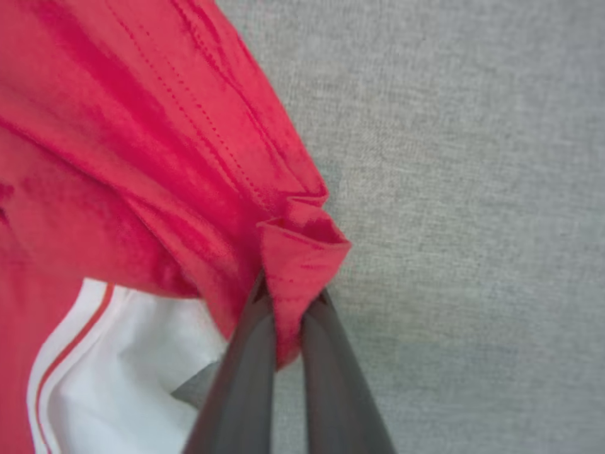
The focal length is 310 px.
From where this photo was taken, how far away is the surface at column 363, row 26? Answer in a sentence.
The surface at column 363, row 26 has a depth from the camera of 0.097 metres.
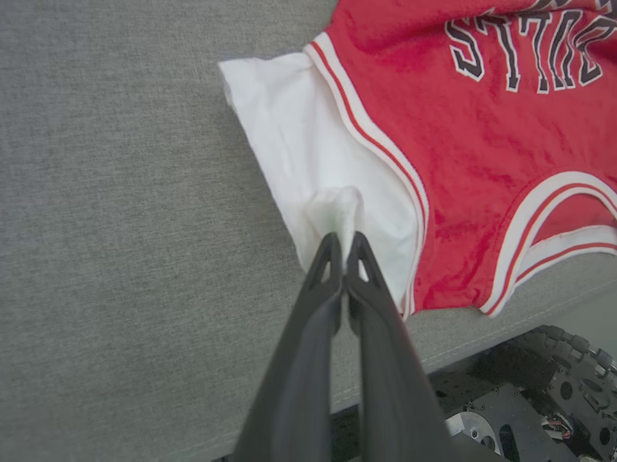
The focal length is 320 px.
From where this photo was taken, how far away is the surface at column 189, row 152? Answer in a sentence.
The surface at column 189, row 152 has a depth from the camera of 0.151 metres.
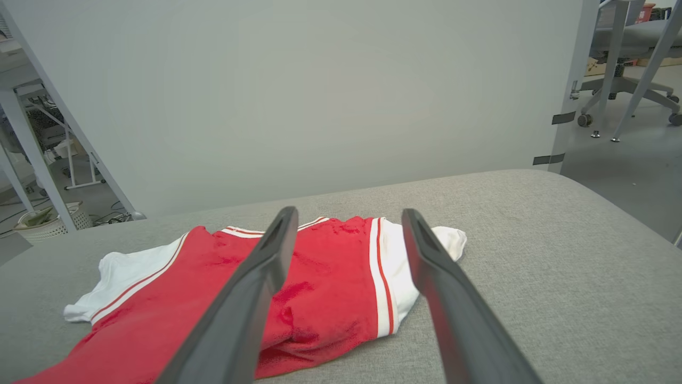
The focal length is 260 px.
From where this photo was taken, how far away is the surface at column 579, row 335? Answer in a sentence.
The surface at column 579, row 335 has a depth from the camera of 0.194 metres.
